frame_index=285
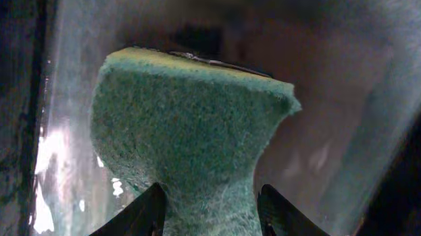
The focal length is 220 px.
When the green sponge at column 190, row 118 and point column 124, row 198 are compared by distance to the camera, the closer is the green sponge at column 190, row 118.
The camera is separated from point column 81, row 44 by 9 cm.
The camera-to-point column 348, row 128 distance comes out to 11 cm.
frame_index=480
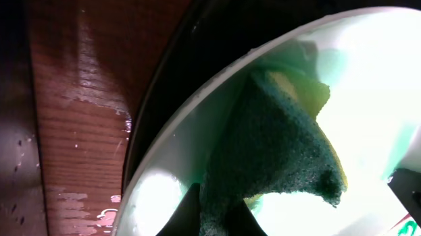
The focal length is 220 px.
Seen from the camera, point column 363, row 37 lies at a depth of 9 cm.
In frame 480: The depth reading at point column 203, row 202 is 8 cm.
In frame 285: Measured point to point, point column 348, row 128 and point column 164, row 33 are 10 cm apart.
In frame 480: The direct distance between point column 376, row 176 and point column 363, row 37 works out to 11 cm.
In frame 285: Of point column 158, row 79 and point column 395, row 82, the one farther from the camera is point column 395, row 82.
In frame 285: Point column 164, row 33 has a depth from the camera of 9 cm.
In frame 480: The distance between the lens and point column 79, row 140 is 9 cm.
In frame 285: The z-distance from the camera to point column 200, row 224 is 9 cm.
